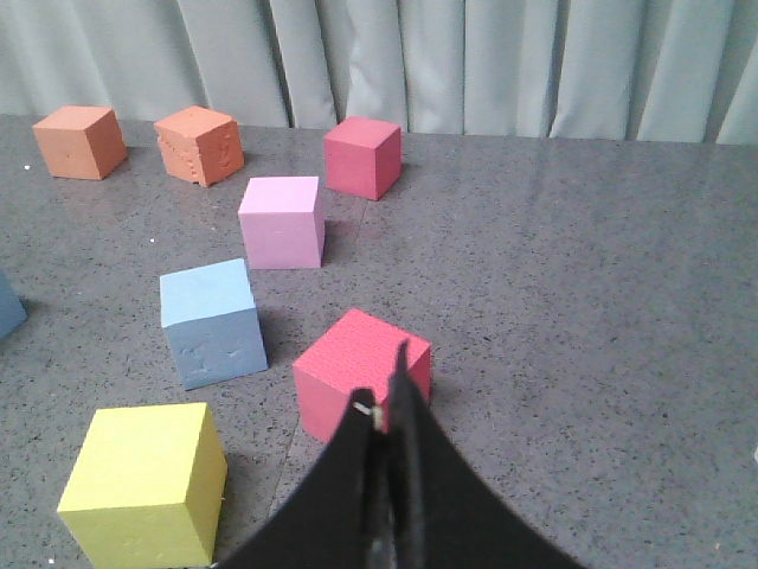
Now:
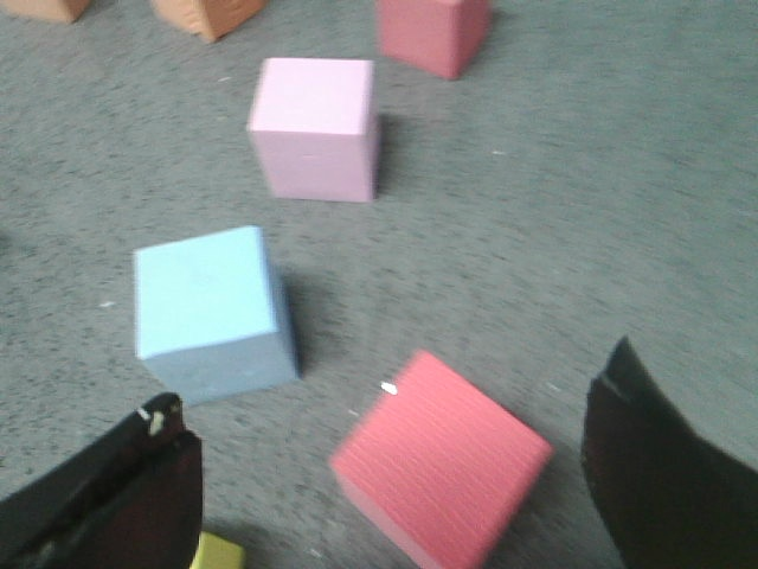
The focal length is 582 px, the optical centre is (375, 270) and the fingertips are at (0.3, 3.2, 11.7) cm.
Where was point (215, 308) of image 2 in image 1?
[214, 299]
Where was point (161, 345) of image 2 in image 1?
[178, 319]
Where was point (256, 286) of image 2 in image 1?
[243, 286]
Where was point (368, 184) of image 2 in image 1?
[319, 254]
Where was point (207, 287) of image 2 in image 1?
[209, 289]
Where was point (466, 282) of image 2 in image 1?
[386, 307]
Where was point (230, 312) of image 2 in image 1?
[225, 300]
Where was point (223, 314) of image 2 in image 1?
[220, 302]
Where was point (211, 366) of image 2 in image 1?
[209, 343]
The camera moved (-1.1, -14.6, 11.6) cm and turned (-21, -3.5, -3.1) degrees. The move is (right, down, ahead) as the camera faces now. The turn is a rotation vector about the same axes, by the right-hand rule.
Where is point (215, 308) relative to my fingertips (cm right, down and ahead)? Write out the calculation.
In image 1: (214, 299)
Lens distortion: small
With the camera's turn undone = (214, 299) rotated by (21, 3.5, 3.1) degrees = (249, 72)
Shift in y = 72 − 308 = -236 px
Pixels from centre = 72 − 270 = -198 px
Depth = (focal length × move down − pixels from centre × move ahead) ÷ shift = (582 × (-14.6) − (-198) × 11.6) ÷ (-236) = (-8497.2 − (-2296.8)) ÷ (-236) = -6200.4 ÷ (-236) = 26.3 cm
Right of the camera = (x − centre x) × depth ÷ focal length = (215 − 375) × 26.3 ÷ 582 = -7.2 cm
Down from the camera = (y − centre y) × depth ÷ focal length = (308 − 270) × 26.3 ÷ 582 = 1.7 cm
Offset = (right, down, depth) − fingertips = (-7.2, 1.7, 26.3) − (0.3, 3.2, 11.7) = (-7.5, -1.5, 14.6) cm
Between the fingers? no
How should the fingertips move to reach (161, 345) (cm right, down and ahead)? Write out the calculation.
In image 1: (178, 319)
Lens distortion: small
With the camera's turn undone = (178, 319) rotated by (21, 3.5, 3.1) degrees = (214, 92)
Shift in y = 92 − 345 = -253 px
Pixels from centre = 92 − 270 = -178 px
Depth = (focal length × move down − pixels from centre × move ahead) ÷ shift = (582 × (-14.6) − (-178) × 11.6) ÷ (-253) = (-8497.2 − (-2064.8)) ÷ (-253) = -6432.4 ÷ (-253) = 25.4 cm
Right of the camera = (x − centre x) × depth ÷ focal length = (161 − 375) × 25.4 ÷ 582 = -9.3 cm
Down from the camera = (y − centre y) × depth ÷ focal length = (345 − 270) × 25.4 ÷ 582 = 3.3 cm
Offset = (right, down, depth) − fingertips = (-9.3, 3.3, 25.4) − (0.3, 3.2, 11.7) = (-9.6, 0.1, 13.7) cm
Between the fingers? no
